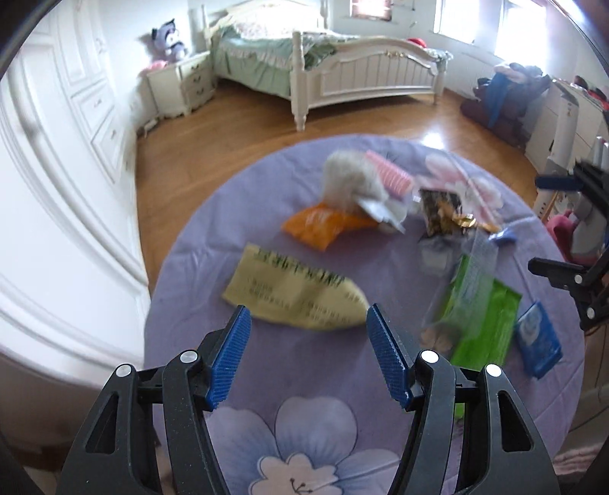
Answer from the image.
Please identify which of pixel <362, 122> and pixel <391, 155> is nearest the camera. That would be pixel <391, 155>.
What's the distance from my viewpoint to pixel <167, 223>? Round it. Its depth is about 1.0 m.
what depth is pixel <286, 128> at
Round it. Roughly 1.4 m from the viewpoint.
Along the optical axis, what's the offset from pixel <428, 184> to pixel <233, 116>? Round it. by 1.4 m
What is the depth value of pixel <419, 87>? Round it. Approximately 1.7 m.
